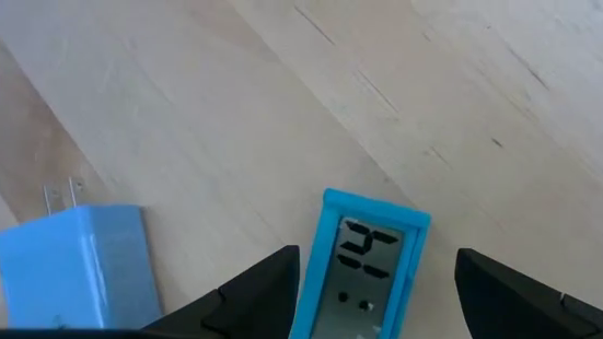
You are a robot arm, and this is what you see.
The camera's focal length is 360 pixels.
the light blue block at 76,273 horizontal offset from tool tip: Left by 4.1 inches.
distance from fingertips to the grey display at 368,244: 0.3 inches.
the light blue block at 76,273 height off gripper centerline, wrist view: Down by 0.4 inches.
depth reading for the light blue block at 76,273: 4.8 inches.
